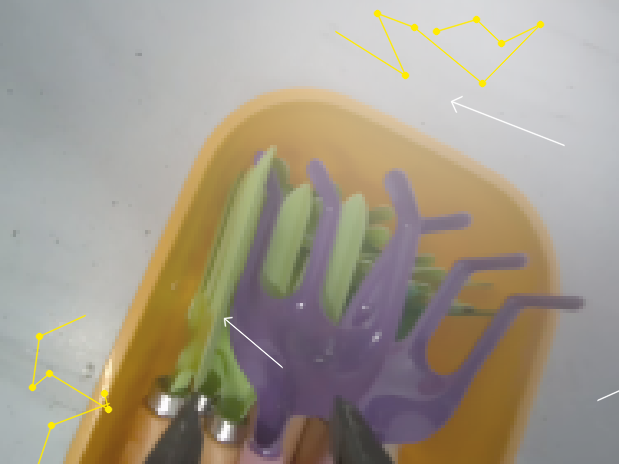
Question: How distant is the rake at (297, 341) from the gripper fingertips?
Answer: 38 millimeters

